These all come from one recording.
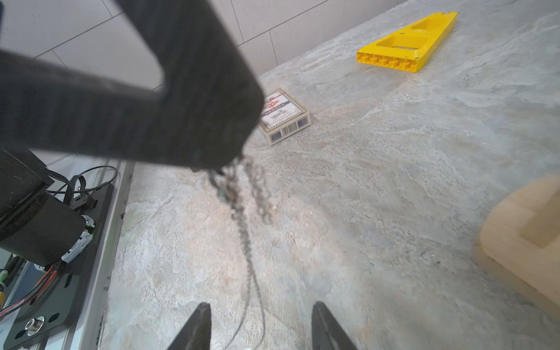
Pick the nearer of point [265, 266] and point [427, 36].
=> point [265, 266]
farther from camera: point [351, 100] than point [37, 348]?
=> Yes
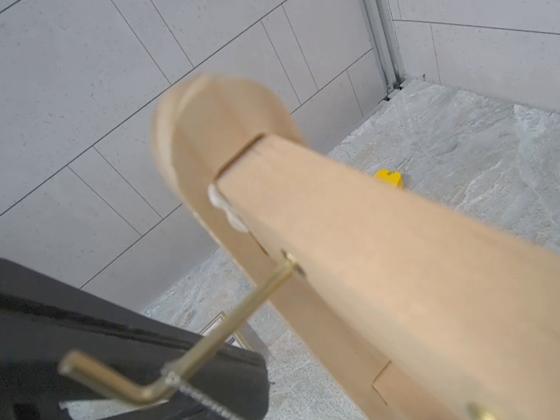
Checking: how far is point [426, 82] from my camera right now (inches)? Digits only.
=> 23.7
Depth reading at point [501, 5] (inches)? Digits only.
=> 17.4
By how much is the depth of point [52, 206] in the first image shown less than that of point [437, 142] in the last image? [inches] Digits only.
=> 10.8
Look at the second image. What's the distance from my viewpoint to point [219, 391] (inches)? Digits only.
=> 4.1
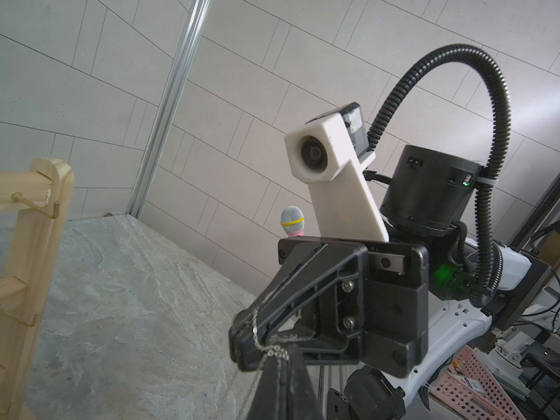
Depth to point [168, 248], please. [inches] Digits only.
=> 26.7
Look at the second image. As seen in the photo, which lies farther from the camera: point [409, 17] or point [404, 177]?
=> point [409, 17]
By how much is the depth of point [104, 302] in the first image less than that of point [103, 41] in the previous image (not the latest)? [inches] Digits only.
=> 13.1
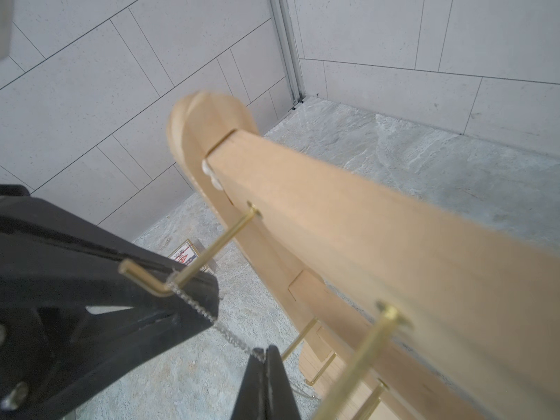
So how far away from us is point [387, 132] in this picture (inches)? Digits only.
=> 18.3
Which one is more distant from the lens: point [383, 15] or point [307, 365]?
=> point [383, 15]
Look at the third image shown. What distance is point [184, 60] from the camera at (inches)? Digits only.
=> 27.0
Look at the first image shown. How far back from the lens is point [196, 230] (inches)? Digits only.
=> 9.0
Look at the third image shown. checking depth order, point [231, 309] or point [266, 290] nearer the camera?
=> point [266, 290]
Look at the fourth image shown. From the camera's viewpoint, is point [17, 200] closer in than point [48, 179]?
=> Yes
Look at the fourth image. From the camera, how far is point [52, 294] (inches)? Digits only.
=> 2.5
